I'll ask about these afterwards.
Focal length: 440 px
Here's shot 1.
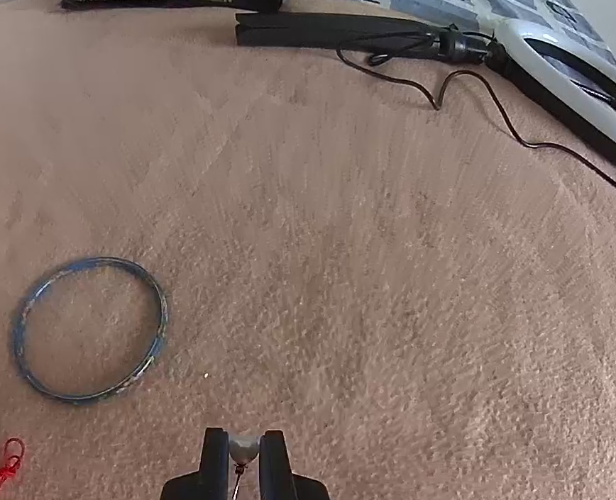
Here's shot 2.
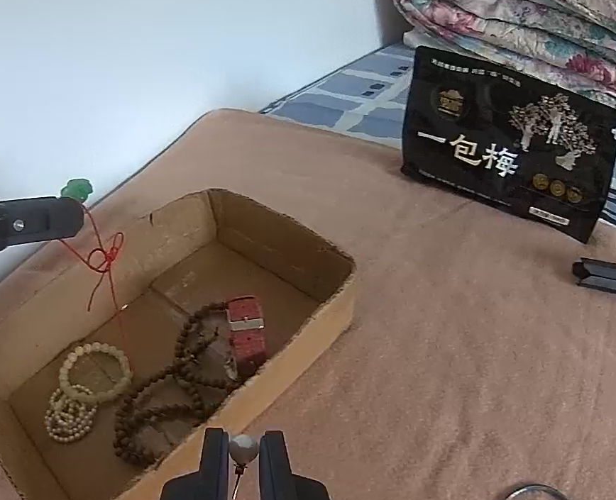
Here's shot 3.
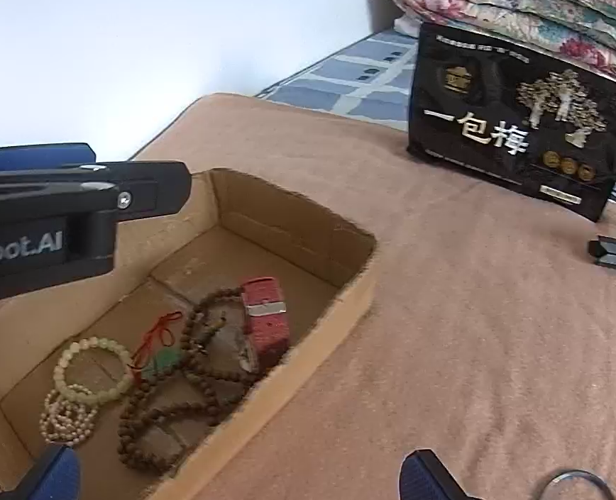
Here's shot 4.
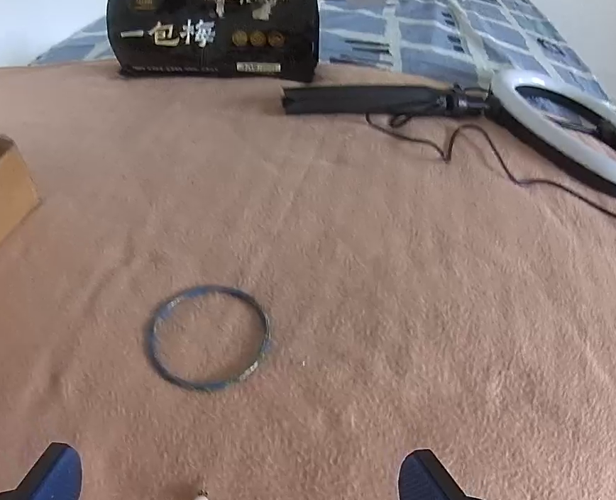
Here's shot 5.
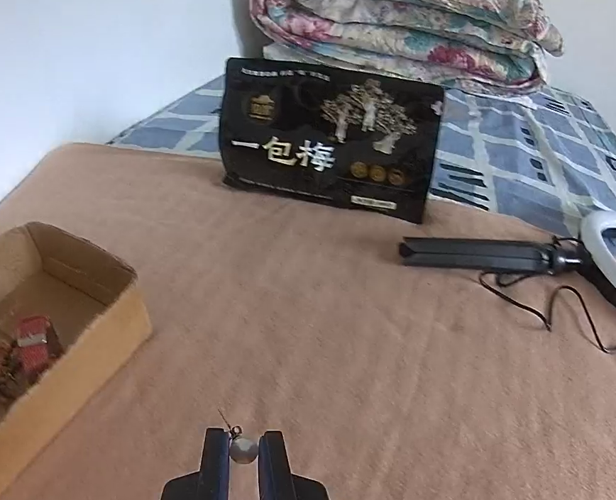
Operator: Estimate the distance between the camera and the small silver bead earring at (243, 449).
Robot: 11.7cm
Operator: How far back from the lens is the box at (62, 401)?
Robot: 25.0cm
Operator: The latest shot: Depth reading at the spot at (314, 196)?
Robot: 48.9cm
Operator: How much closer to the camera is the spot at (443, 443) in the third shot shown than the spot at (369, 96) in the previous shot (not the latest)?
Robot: 17.1cm
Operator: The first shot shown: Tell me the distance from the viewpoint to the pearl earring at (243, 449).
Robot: 12.1cm
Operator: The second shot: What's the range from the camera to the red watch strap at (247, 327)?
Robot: 25.3cm
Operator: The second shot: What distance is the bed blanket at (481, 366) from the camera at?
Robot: 30.7cm
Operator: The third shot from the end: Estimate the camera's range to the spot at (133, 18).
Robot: 44.7cm
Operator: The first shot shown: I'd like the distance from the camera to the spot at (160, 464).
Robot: 13.6cm
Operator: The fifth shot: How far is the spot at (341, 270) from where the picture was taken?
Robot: 40.6cm
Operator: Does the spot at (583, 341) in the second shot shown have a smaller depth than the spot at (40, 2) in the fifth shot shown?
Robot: yep
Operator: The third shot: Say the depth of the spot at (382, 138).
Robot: 50.8cm
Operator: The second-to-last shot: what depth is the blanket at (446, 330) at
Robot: 25.3cm
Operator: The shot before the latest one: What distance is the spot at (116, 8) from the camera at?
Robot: 42.0cm
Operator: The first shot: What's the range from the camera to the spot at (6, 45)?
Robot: 32.5cm
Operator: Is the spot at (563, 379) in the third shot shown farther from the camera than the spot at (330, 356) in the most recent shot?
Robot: nope
